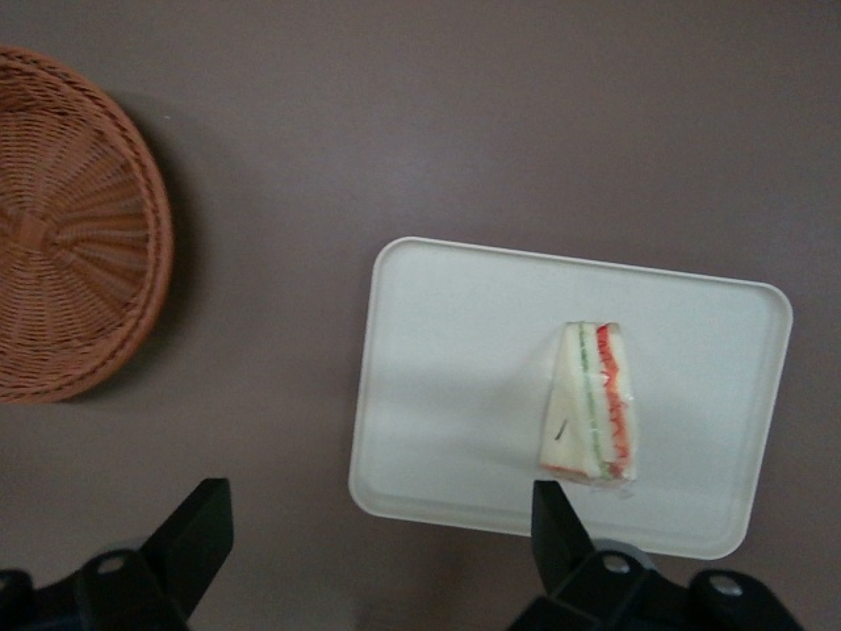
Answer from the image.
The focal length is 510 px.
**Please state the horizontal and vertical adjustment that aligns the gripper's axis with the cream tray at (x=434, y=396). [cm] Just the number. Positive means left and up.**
(-2.3, -6.9)

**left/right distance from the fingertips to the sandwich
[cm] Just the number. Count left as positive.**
-15.5

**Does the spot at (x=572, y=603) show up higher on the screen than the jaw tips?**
no

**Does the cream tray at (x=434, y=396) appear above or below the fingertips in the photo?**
above

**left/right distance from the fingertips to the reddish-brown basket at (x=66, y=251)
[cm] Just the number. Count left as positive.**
+31.2

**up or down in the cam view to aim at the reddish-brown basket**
up

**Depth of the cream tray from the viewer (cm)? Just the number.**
47.9

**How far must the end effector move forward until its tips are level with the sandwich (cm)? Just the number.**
25.7

